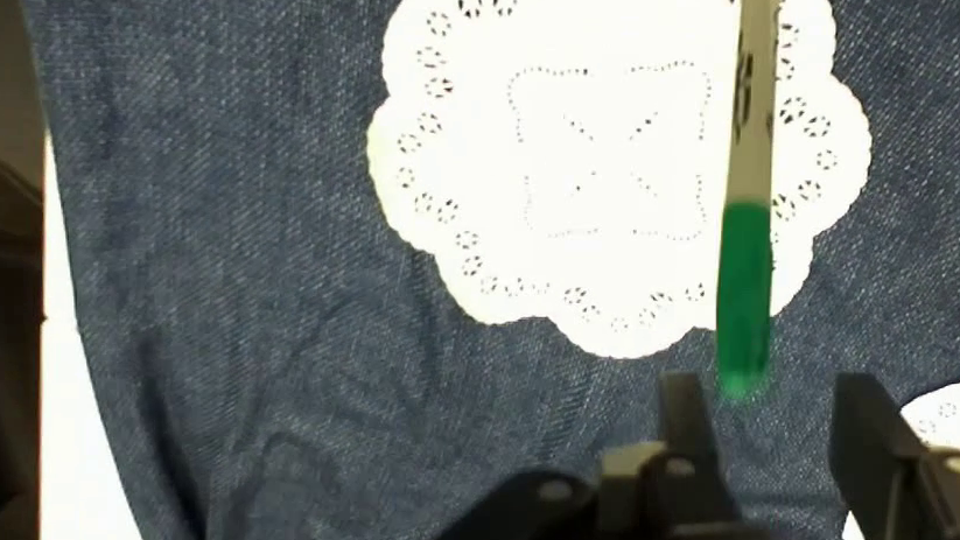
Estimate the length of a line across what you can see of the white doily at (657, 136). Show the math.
Actual size ≈ 25.7 cm
Endpoints: (366, 136), (870, 136)
Apparent size = 870 - 366 = 504 px
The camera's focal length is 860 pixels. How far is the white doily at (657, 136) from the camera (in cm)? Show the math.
Depth = focal length × actual size / apparent size = 860 × 25.7 / 504 = 43.9 cm
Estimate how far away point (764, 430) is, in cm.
54.0
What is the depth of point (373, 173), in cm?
45.9
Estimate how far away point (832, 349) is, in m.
0.497
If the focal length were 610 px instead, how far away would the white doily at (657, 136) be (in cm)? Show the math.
Depth = focal length × actual size / apparent size = 610 × 25.7 / 504 = 31.1 cm
